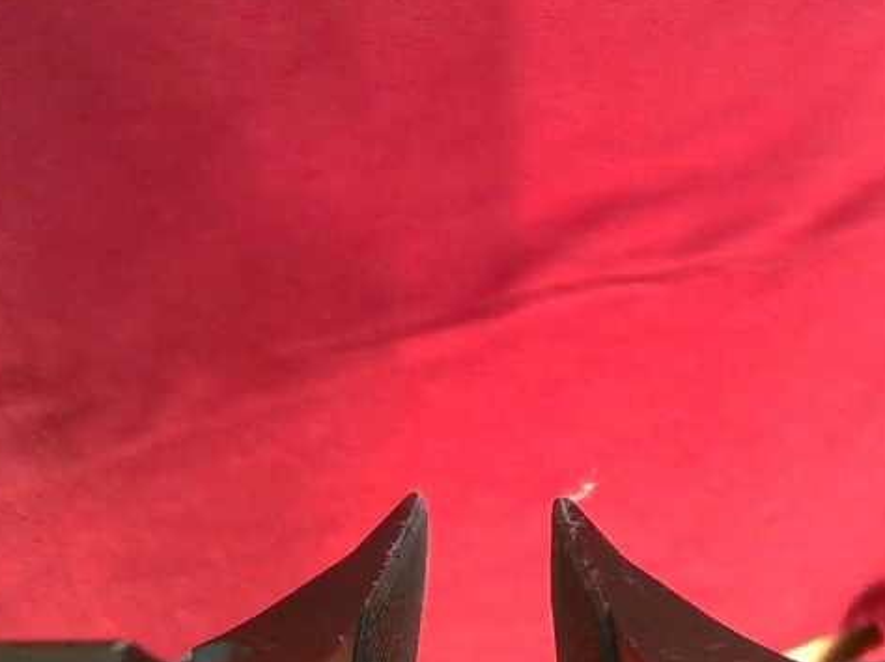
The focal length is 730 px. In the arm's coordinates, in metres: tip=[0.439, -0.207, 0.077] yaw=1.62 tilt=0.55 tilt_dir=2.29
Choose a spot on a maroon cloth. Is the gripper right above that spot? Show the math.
Maroon cloth: pixel (266, 248)
Where the gripper would land: (391, 386)
Offset right in the image: about -0.028 m
Offset up in the image: about 0.042 m
Image right, in the arm's axes = (cos(yaw), sin(yaw)) = (cos(1.62), sin(1.62)) = (-0.049, 0.999)
Image up, in the arm's axes = (-sin(yaw), cos(yaw)) = (-0.999, -0.049)
Move = offset right * image right + offset up * image up = -0.028 * (-0.049, 0.999) + 0.042 * (-0.999, -0.049) = (-0.041, -0.030) m
Goal = tip + move = (0.439, -0.207) + (-0.041, -0.030) = (0.398, -0.237) m
Distance to move = sqrt((-0.041)^2 + (-0.030)^2) = 0.051 m
Lined up (within 0.02 m)? 0.051 >= 0.02, so no
